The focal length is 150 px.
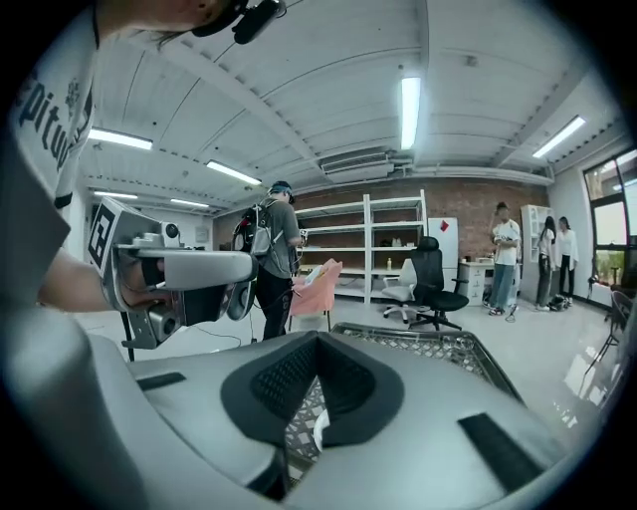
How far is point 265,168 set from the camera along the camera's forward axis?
270.0 centimetres

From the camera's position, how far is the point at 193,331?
1.39 m

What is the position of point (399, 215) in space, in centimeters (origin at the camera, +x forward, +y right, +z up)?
(262.9, 156.1, 71.9)

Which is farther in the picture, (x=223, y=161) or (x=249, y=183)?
(x=249, y=183)

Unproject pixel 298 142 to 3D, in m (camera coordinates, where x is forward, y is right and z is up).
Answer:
(1.918, -0.301, 1.634)

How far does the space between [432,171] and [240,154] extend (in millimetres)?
3396

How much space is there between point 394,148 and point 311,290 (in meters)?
2.54

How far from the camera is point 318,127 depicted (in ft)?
5.73

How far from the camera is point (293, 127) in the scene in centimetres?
172.4

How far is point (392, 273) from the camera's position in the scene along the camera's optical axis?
225.9cm

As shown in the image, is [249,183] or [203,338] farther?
[249,183]

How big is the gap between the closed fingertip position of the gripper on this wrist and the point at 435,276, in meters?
1.98

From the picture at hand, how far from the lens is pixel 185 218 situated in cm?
408.4

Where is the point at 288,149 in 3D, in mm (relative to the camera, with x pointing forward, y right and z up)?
(2179, -504, 1717)

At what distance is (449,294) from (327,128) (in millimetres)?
2636

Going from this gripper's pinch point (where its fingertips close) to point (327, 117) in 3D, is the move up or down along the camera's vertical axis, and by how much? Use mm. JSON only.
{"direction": "up", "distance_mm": 1814}

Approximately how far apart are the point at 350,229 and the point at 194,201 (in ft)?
14.07

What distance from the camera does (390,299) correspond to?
2449 mm

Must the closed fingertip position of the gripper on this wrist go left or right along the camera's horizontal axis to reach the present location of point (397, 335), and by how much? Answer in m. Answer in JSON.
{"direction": "right", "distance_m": 0.321}

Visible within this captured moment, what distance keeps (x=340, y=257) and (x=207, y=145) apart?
10.313 feet

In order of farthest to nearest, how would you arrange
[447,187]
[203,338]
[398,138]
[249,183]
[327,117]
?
[249,183], [447,187], [398,138], [327,117], [203,338]

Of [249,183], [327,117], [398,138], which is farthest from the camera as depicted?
[249,183]

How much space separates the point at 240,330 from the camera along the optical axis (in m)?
1.60

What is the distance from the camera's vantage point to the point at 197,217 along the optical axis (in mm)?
4436

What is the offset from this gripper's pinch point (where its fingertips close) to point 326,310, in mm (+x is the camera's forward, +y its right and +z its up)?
(1439, 99, -563)

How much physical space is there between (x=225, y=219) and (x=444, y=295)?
240.26 inches

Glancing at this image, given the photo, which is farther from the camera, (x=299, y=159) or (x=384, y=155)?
(x=299, y=159)
